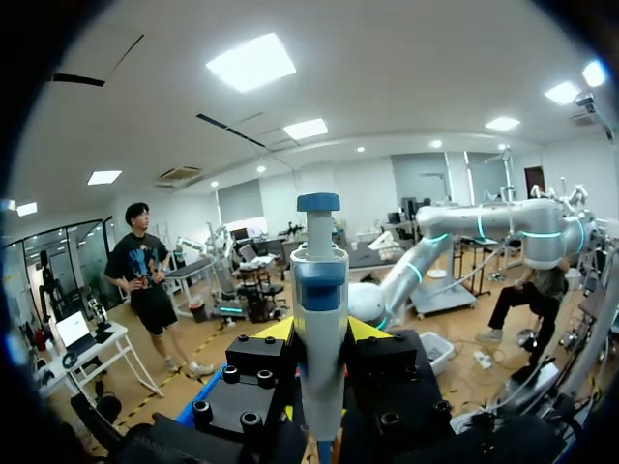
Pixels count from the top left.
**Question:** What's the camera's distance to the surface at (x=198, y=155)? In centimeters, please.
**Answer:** 279 cm

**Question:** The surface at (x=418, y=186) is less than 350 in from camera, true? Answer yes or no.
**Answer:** Yes

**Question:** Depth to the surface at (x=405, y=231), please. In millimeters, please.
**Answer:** 4680 mm

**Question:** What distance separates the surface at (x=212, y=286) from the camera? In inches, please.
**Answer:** 153 in

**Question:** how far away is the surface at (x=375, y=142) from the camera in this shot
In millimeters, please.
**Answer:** 3743 mm

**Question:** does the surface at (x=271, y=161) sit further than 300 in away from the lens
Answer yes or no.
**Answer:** No

